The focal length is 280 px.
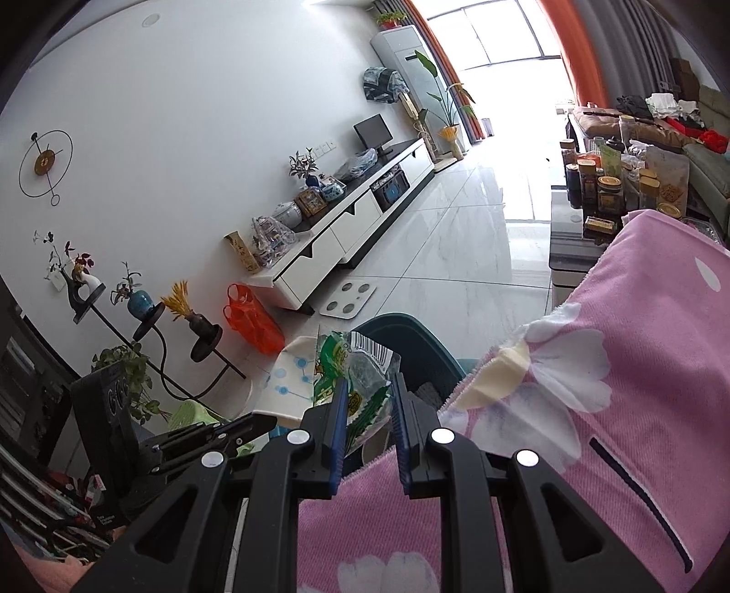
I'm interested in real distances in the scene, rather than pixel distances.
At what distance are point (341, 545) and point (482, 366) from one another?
0.440ft

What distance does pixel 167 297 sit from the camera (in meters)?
1.129

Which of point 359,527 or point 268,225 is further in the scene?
point 268,225

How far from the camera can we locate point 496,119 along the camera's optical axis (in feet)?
8.733

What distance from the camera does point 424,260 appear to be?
151.3 cm

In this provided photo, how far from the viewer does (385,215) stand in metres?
1.913

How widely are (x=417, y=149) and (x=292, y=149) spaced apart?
115.0 cm

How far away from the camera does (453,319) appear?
113.4 cm

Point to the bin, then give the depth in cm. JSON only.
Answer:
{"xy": [410, 340], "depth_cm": 29.5}

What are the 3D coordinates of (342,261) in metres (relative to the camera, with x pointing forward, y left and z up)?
(1.710, 0.156, 0.335)

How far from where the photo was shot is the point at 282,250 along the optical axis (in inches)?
60.26

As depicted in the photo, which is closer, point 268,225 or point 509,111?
point 268,225

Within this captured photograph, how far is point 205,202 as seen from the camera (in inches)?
51.53

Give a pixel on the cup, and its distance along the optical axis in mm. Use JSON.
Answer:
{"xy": [287, 378], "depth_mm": 211}

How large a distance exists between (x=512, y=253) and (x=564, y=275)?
2.515ft

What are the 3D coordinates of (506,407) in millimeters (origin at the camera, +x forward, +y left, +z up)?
(134, -75, -50)

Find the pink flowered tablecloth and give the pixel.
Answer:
[615,410]

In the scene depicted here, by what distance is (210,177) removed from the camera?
4.259 feet

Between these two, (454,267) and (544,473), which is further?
(454,267)

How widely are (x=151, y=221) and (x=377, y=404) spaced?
5.310 ft
